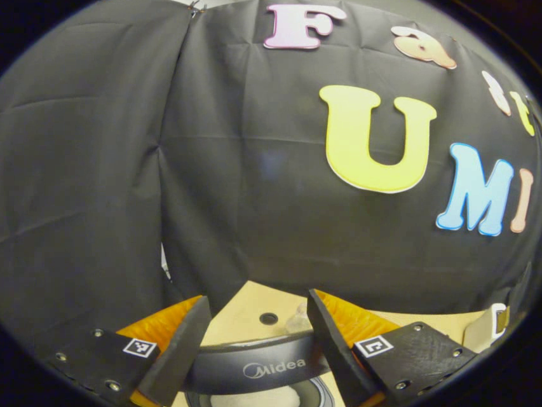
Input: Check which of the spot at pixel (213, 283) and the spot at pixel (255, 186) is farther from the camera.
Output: the spot at pixel (213, 283)
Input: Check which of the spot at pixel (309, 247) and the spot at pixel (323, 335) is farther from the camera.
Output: the spot at pixel (309, 247)
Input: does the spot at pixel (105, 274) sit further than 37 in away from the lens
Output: nope
